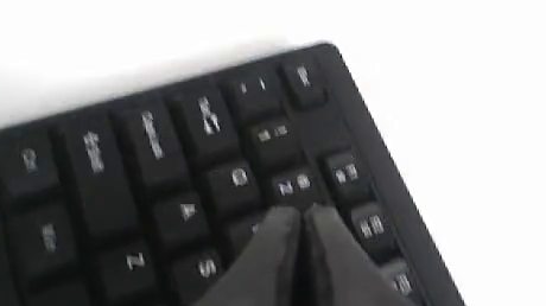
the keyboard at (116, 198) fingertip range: 8.3 centimetres.
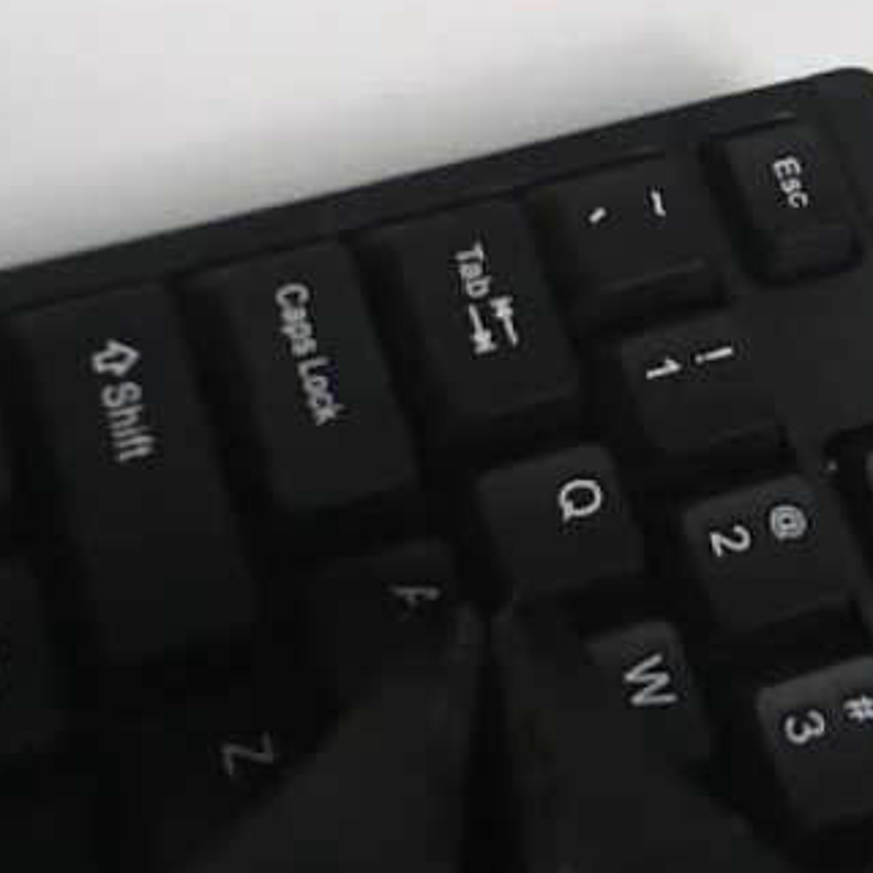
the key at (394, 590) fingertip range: 1.9 centimetres.
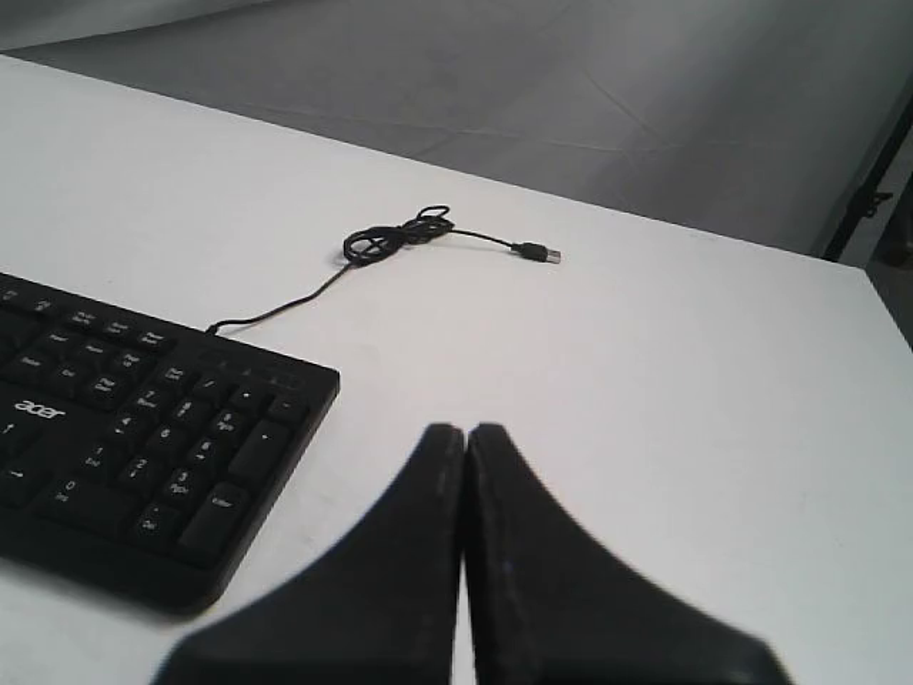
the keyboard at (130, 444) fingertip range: 21.8 centimetres.
